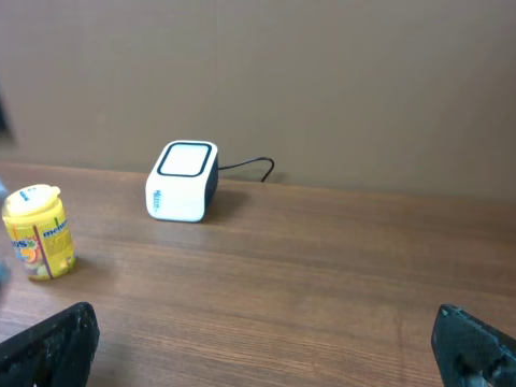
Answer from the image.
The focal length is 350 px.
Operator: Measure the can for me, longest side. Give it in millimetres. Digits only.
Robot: 107
